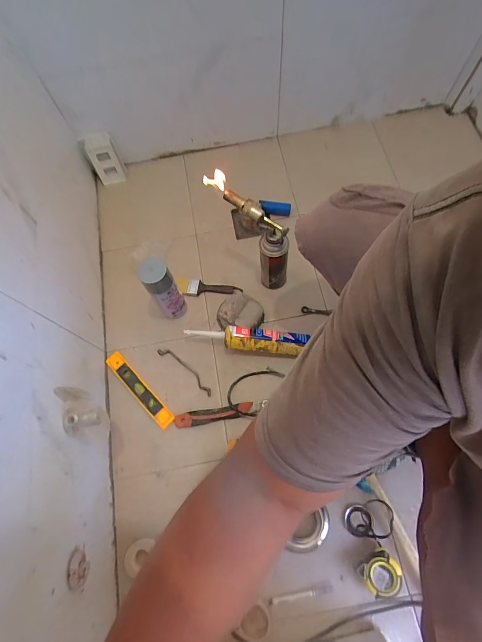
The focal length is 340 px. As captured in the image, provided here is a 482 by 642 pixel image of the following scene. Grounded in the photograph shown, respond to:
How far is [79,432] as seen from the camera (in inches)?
24.18

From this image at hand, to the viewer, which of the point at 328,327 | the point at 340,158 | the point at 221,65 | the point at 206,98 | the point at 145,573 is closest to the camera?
the point at 328,327

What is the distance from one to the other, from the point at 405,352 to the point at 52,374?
1.978 feet

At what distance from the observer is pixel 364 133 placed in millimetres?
1077

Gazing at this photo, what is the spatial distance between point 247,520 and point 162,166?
1.053 m

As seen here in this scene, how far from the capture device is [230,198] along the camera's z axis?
694mm

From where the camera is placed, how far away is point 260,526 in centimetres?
26.3

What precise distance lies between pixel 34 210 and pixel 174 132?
1.754 ft

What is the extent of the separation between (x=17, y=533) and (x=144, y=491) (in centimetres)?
30.7

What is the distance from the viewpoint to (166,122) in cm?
96.4

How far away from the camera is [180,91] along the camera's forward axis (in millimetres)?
814

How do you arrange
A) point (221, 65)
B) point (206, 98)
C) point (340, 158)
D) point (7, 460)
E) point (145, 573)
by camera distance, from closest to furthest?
point (145, 573)
point (7, 460)
point (221, 65)
point (206, 98)
point (340, 158)

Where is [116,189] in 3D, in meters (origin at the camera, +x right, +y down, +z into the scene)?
(-0.387, -0.408, 1.048)

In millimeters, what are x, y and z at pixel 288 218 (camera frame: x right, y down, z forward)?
(135, -291, 963)

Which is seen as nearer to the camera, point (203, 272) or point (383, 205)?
point (383, 205)

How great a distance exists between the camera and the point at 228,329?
0.777 m

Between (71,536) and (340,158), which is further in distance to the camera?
(340,158)

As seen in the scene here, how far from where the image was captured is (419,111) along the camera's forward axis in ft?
3.541

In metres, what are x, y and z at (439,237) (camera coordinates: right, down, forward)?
(0.098, -0.041, 0.167)

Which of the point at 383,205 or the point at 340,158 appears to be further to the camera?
the point at 340,158

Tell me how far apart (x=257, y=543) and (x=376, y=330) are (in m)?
0.191

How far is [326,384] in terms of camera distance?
0.222 metres

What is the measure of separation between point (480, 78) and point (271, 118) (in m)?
0.641
